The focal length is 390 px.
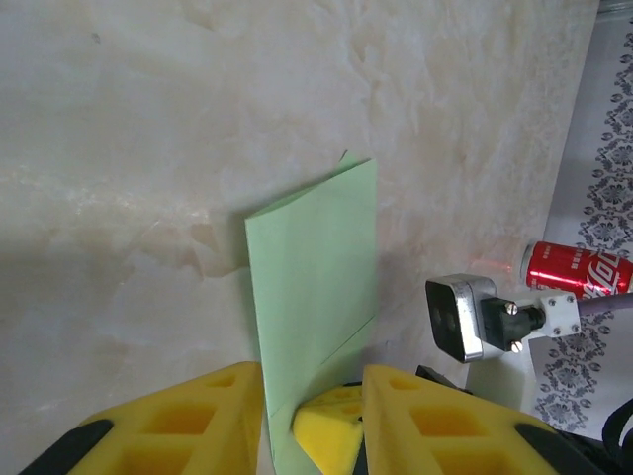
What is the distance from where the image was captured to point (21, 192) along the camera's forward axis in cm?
9.7

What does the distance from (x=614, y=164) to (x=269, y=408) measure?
0.67 metres

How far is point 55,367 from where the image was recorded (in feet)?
0.36

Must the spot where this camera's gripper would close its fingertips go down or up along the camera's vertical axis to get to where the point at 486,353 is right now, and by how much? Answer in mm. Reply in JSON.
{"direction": "down", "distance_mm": 22}

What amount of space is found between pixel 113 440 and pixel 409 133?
8.59 inches

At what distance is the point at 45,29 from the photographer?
3.70 inches

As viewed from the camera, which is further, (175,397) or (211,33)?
(211,33)

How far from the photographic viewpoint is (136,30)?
0.11 metres

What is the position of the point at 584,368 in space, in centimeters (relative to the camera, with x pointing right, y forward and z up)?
(42.9, 60.2, -20.0)

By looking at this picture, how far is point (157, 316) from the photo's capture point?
13.2 centimetres

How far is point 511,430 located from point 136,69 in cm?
12.5

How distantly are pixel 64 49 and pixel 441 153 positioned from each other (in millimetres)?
233

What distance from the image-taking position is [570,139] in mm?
635

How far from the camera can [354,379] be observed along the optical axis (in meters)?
0.24

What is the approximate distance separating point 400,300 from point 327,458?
11.9 cm

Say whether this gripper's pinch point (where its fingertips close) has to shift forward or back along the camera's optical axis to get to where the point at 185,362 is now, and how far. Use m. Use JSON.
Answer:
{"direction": "forward", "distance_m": 0.050}

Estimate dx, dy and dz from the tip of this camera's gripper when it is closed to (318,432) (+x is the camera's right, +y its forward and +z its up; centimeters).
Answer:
(0.4, 9.3, -5.8)

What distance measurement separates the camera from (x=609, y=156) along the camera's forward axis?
59.9cm

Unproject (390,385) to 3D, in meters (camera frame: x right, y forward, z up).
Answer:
(0.016, 0.079, -0.029)

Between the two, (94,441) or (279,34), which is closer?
(94,441)

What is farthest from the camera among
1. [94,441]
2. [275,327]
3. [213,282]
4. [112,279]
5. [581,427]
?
[581,427]

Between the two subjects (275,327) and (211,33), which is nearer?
(211,33)

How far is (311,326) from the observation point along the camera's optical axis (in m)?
0.20

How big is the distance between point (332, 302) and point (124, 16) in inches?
6.00

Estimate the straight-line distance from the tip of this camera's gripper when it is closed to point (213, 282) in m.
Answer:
0.07

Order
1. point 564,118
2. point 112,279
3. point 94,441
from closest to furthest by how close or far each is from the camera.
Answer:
point 94,441
point 112,279
point 564,118

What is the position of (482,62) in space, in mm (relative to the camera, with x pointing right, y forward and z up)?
(132, 295, 136)
